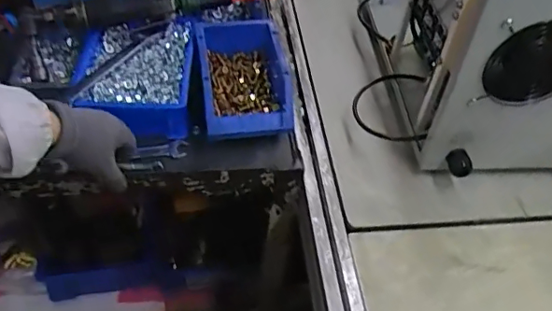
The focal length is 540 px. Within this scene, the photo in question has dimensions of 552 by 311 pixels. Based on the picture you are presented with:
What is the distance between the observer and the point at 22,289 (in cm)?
92.4

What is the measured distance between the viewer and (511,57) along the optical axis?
1.810 ft

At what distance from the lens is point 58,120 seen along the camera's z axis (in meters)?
0.540

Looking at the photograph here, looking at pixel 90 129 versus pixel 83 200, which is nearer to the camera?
pixel 90 129

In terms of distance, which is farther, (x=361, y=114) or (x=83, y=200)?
(x=83, y=200)

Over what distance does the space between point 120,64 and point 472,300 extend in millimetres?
501

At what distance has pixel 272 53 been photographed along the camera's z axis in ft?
2.417

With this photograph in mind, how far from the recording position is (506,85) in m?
0.577

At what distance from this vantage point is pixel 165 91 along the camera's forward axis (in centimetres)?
69.1

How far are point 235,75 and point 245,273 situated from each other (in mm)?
366

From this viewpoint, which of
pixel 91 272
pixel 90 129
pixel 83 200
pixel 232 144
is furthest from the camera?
pixel 91 272

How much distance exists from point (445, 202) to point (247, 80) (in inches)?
12.25

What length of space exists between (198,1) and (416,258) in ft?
1.422

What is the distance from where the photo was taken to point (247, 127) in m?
0.672

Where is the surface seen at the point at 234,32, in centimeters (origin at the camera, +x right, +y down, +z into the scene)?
(-5.6, -16.7, 72.6)

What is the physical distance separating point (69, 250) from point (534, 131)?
30.05 inches

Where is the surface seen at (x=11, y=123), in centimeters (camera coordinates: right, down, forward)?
(-24.7, -3.0, 50.1)

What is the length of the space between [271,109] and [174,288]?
1.398ft

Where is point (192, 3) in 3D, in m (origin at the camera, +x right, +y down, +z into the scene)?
(-0.112, -0.204, 0.720)

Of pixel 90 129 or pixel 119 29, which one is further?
pixel 119 29

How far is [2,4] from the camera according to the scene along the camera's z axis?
82.1cm

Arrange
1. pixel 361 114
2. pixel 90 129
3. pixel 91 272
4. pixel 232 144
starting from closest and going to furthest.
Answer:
pixel 90 129 < pixel 232 144 < pixel 361 114 < pixel 91 272

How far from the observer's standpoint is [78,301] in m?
0.942
